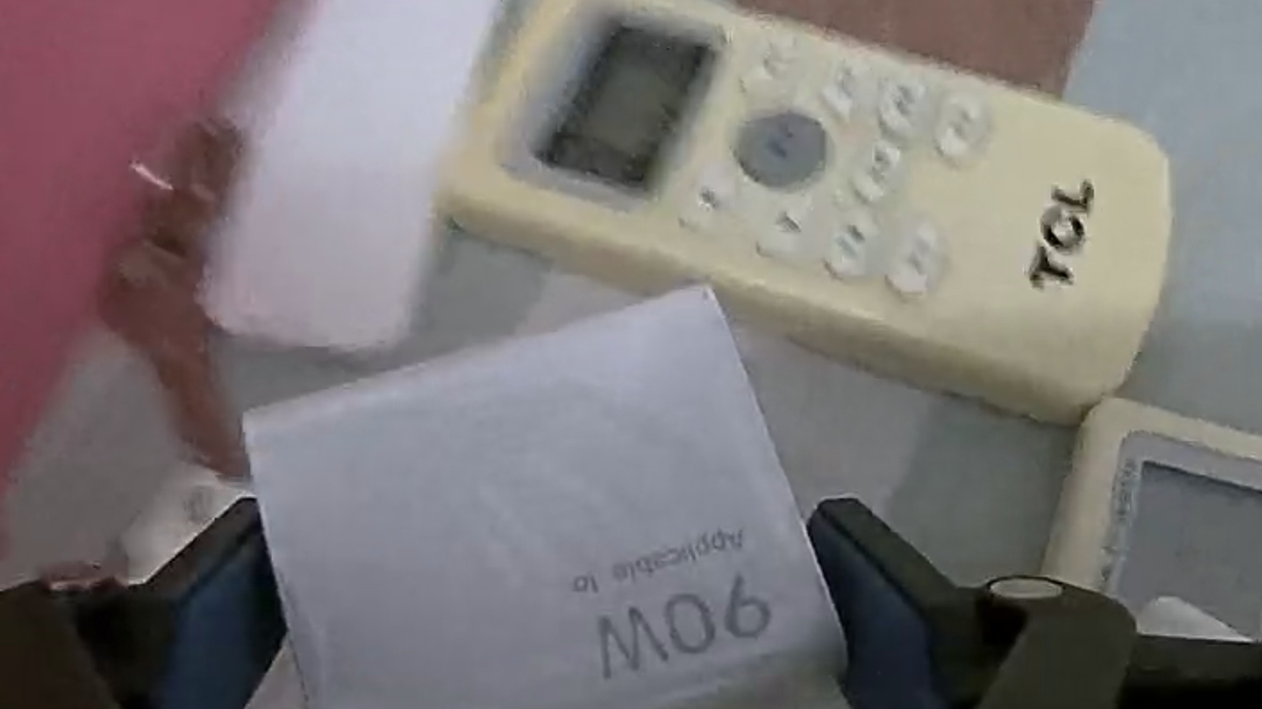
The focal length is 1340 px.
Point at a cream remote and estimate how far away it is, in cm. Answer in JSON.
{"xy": [930, 225], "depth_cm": 20.8}
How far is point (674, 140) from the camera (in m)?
0.225
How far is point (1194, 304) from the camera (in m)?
0.210
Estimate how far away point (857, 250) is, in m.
0.208
